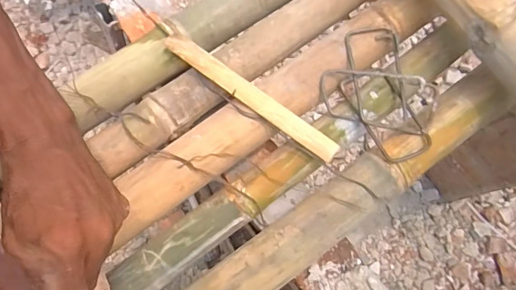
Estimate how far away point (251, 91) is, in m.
0.47
